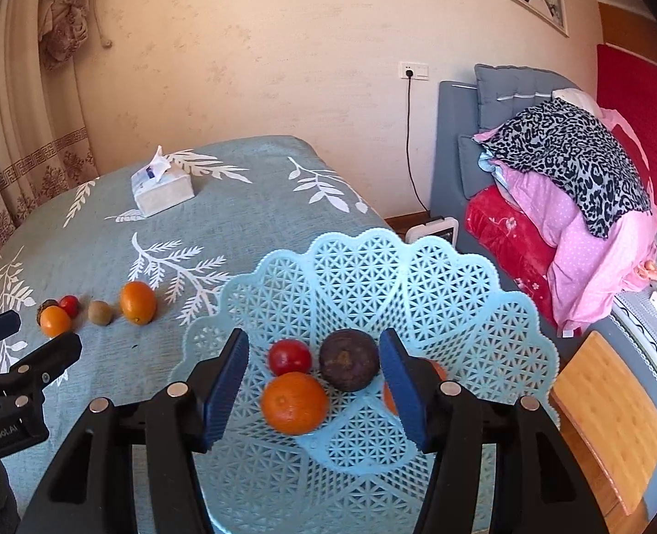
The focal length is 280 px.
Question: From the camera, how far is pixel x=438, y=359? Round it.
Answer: About 18 cm.

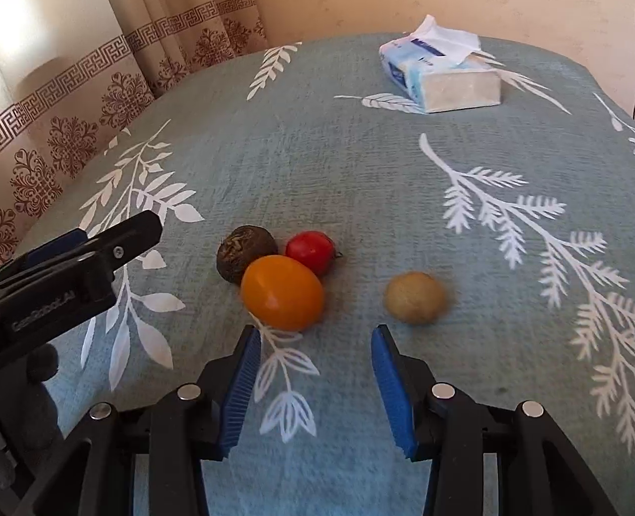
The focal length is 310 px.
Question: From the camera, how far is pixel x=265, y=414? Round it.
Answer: About 14 cm.

